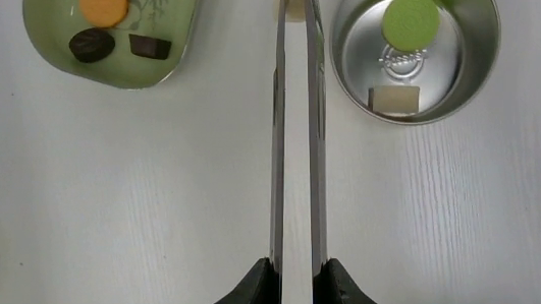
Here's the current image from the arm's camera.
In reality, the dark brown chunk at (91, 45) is 3.5 centimetres wide.
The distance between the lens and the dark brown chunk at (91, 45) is 33.9 centimetres.
